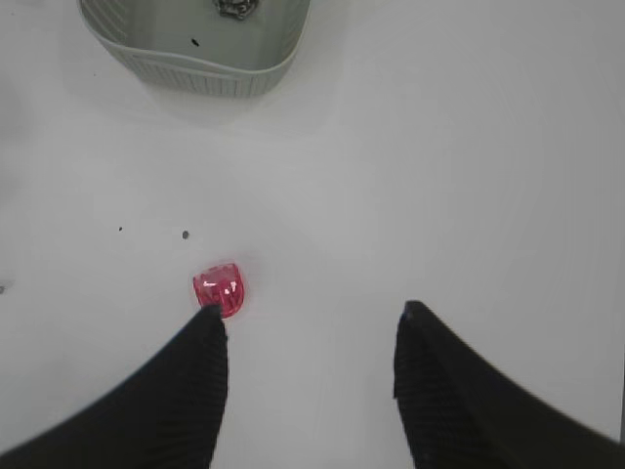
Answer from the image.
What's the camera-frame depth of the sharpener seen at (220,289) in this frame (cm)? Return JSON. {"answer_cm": 37.5}
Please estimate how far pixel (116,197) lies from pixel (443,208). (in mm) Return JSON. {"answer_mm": 278}
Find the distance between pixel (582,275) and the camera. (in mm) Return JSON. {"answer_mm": 444}
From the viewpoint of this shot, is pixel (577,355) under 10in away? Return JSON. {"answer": false}
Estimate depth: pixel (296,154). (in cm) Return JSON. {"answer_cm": 41.4}
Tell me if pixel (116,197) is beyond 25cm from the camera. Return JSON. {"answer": true}
